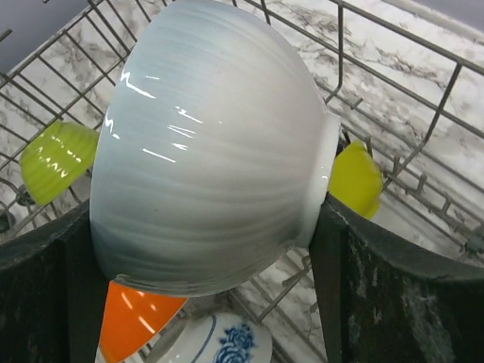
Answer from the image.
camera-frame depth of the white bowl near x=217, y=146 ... 3.9 in
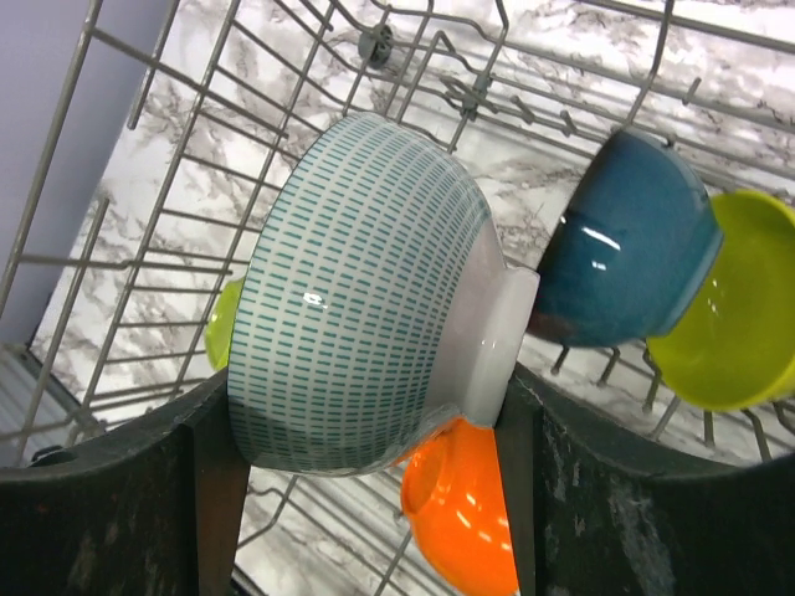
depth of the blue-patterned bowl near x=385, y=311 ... 4.1 in
